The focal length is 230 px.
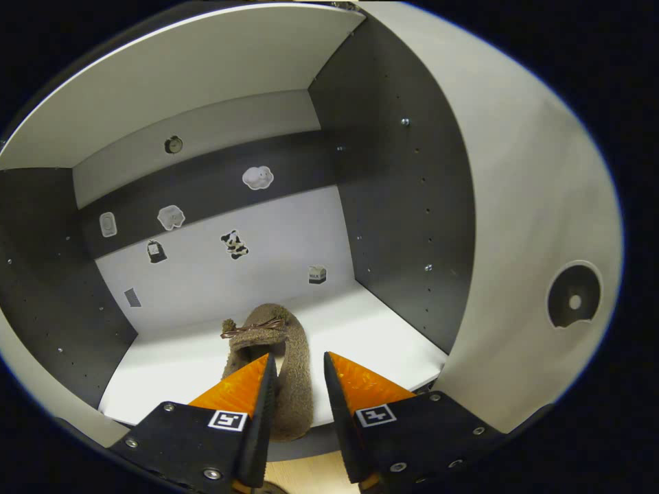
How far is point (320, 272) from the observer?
17.94 inches

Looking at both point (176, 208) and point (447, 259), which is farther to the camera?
point (176, 208)

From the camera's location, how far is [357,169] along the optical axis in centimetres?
31.3

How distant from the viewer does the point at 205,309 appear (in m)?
0.392

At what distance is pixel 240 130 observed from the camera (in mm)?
313

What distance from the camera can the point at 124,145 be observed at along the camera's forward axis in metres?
0.229

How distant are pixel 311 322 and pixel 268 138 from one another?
378 mm

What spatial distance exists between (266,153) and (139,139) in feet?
0.846

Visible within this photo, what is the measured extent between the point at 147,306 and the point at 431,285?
1.771 feet

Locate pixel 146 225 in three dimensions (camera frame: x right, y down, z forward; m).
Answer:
(-0.334, -0.050, 0.301)

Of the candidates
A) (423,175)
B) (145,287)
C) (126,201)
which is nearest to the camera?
(423,175)

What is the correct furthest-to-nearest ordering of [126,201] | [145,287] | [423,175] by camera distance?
[145,287]
[126,201]
[423,175]

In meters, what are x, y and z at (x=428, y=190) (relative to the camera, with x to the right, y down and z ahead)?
(0.106, -0.066, 0.207)

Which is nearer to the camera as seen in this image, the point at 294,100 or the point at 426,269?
the point at 426,269

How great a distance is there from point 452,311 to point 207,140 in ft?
1.536

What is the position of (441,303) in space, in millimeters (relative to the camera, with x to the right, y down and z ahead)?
(141, 76, 238)

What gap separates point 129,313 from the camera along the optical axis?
32.6cm

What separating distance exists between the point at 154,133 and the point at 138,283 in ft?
1.153

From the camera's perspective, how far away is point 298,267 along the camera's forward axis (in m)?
0.436

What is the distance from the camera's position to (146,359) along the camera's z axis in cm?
26.6

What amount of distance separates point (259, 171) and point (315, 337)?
13.10 inches

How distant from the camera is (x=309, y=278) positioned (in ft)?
1.480

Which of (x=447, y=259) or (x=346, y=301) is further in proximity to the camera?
(x=346, y=301)
